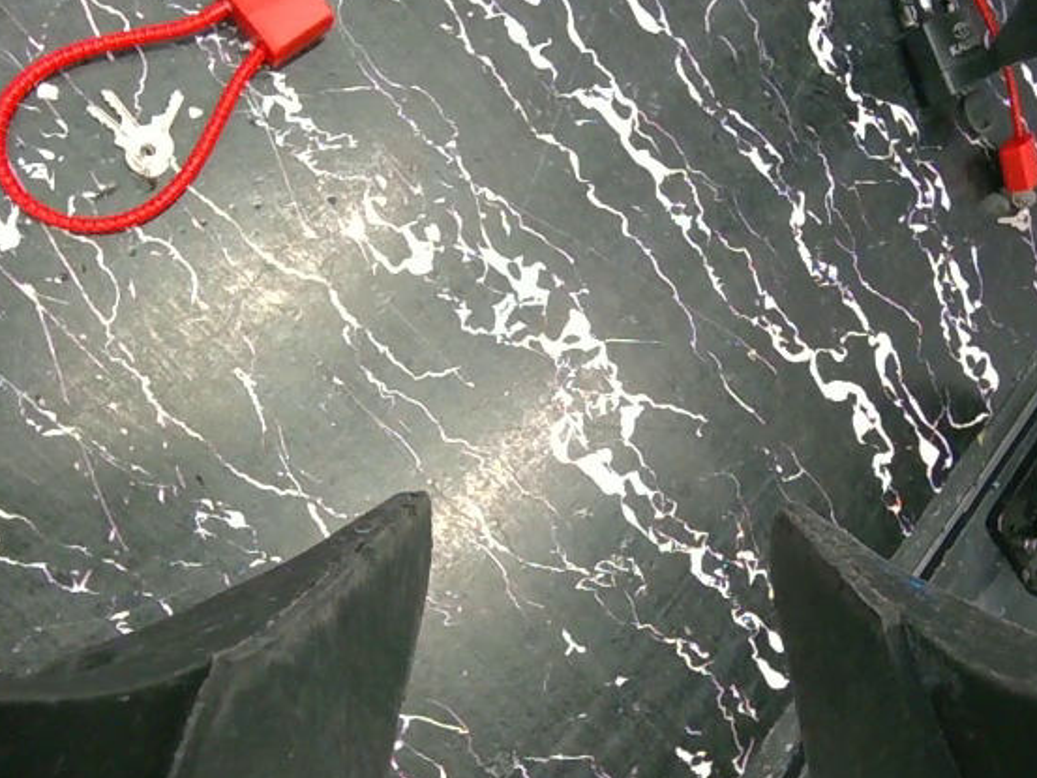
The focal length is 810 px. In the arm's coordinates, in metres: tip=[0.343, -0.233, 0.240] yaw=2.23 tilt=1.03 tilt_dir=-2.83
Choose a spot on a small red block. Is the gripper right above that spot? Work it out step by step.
Small red block: at (278, 6)
Spot straight below the gripper: (343, 486)
Gap right in the picture: about -0.034 m
Gap up in the picture: about 0.190 m
Picture right, in the arm's axes = (cos(yaw), sin(yaw)) = (cos(2.23), sin(2.23)) = (-0.612, 0.790)
Picture up, in the arm's axes = (-sin(yaw), cos(yaw)) = (-0.790, -0.612)
Move = gap right * picture right + gap up * picture up = -0.034 * (-0.612, 0.790) + 0.190 * (-0.790, -0.612) = (-0.129, -0.143) m
Goal = tip + move = (0.343, -0.233) + (-0.129, -0.143) = (0.214, -0.376) m
Distance to move = sqrt((-0.129)^2 + (-0.143)^2) = 0.193 m
Lined up (within 0.02 m)? 0.193 >= 0.02, so no
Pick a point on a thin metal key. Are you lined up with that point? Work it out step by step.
Thin metal key: at (147, 143)
Spot straight below the gripper: (343, 486)
Gap right in the picture: about -0.077 m
Gap up in the picture: about 0.132 m
Picture right, in the arm's axes = (cos(yaw), sin(yaw)) = (cos(2.23), sin(2.23)) = (-0.612, 0.790)
Picture up, in the arm's axes = (-sin(yaw), cos(yaw)) = (-0.790, -0.612)
Move = gap right * picture right + gap up * picture up = -0.077 * (-0.612, 0.790) + 0.132 * (-0.790, -0.612) = (-0.057, -0.142) m
Goal = tip + move = (0.343, -0.233) + (-0.057, -0.142) = (0.286, -0.375) m
Distance to move = sqrt((-0.057)^2 + (-0.142)^2) = 0.153 m
Lined up (within 0.02 m)? 0.153 >= 0.02, so no
